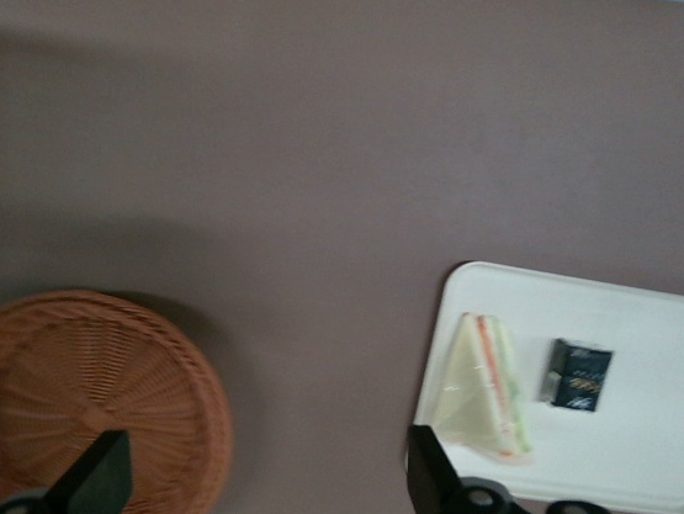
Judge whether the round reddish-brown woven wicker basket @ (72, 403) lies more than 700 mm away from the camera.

Nope.

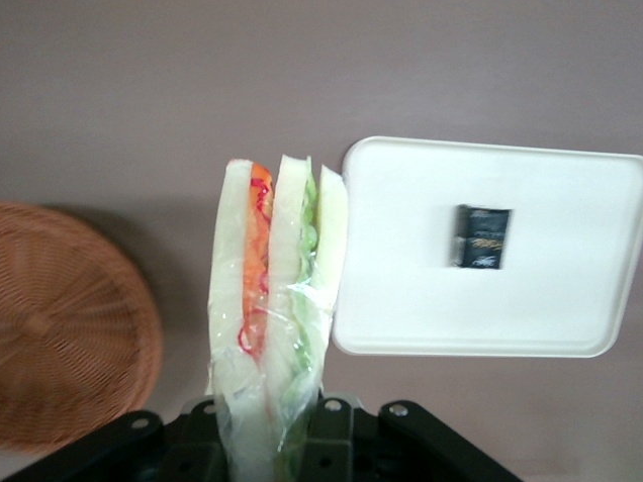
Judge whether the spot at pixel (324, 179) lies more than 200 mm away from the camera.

Nope.

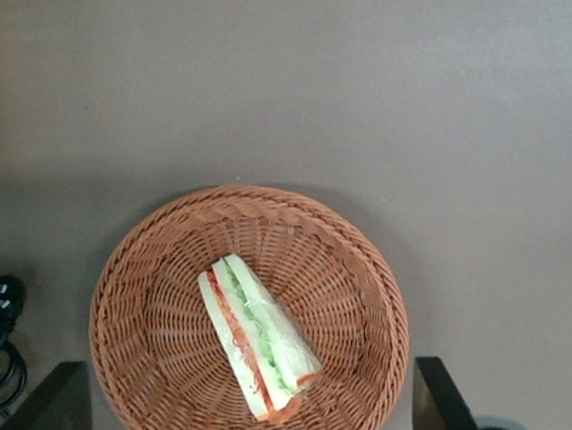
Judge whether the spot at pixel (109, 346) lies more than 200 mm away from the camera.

Yep.

